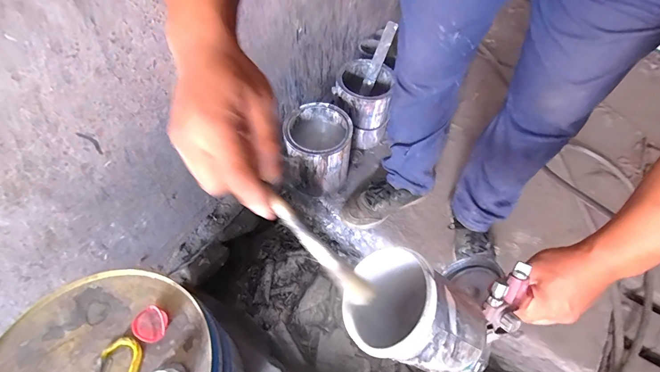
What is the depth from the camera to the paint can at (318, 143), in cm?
86.5
